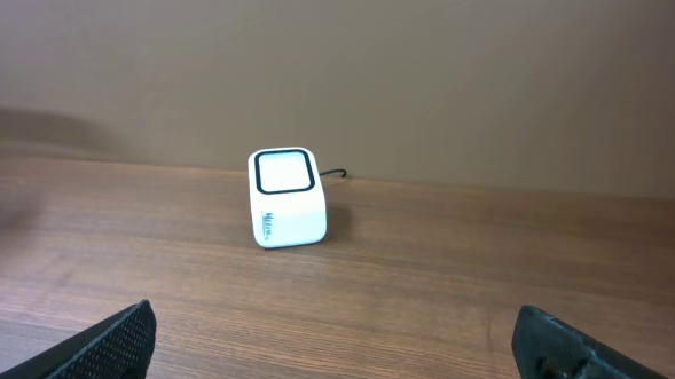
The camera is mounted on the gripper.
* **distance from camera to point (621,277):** 0.400 m
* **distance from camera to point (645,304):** 0.365 m
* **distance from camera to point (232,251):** 0.449 m
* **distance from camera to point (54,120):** 0.710 m
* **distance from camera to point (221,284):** 0.394 m
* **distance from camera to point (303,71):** 0.581 m
